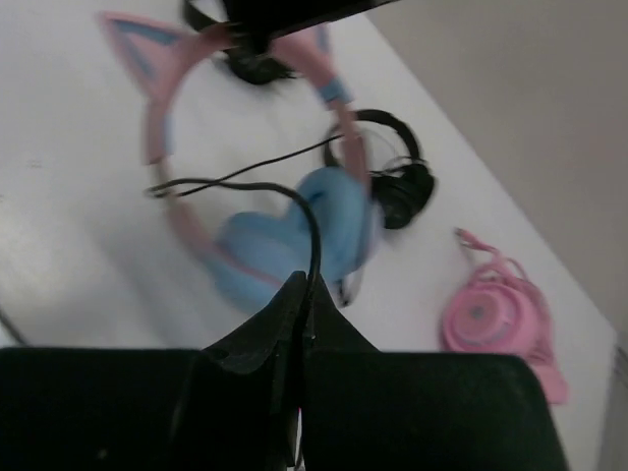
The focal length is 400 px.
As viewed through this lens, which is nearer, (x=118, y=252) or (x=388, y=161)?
(x=118, y=252)

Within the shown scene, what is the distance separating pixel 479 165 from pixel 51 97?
63.3cm

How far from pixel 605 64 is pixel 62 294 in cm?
71.0

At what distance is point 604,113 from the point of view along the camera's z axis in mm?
574

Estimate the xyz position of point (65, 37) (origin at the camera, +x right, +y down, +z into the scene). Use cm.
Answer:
(-25.3, -20.2, 40.5)

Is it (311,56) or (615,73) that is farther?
(615,73)

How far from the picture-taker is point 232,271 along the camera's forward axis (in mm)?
281

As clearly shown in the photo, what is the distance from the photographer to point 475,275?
0.568 metres

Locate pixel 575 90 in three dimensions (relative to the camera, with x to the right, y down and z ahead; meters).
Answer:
(0.392, -0.218, 0.582)

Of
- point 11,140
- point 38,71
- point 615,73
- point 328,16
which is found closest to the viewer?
point 328,16

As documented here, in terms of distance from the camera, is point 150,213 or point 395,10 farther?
point 395,10

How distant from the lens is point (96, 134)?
38.1cm

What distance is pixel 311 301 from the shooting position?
109mm

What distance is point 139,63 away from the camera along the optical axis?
0.237 m

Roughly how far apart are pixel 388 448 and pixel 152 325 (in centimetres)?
34.8

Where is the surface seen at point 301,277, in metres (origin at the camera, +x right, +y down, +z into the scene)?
(-0.004, 0.014, 0.137)

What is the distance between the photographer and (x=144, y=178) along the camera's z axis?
388 mm

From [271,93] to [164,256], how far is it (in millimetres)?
266

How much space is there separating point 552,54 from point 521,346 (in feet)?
1.441

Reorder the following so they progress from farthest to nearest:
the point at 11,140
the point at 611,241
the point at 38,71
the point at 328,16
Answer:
the point at 611,241 → the point at 38,71 → the point at 11,140 → the point at 328,16

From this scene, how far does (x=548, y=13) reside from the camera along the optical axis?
1.826 ft

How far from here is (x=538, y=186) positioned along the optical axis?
2.259ft

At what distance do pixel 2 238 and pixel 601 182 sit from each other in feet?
2.536
